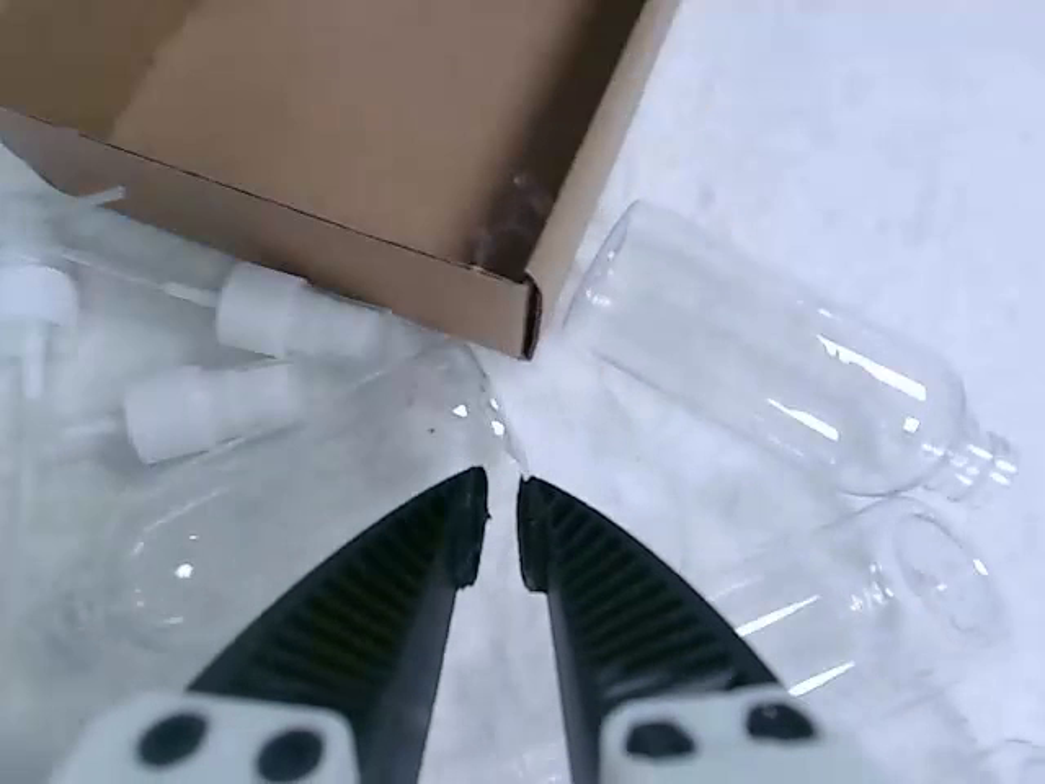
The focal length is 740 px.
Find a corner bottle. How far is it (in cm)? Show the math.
Pixel: (768, 368)
Endpoints: (592, 264), (976, 466)
Apparent size = sqrt((976 - 592)^2 + (466 - 264)^2) = 434 px
True size ≈ 12.2 cm
Depth = focal length * true size / apparent size = 740 * 12.2 / 434 = 20.8 cm
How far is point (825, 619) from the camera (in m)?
0.197
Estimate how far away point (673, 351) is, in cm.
21.5
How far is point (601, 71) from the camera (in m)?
0.245
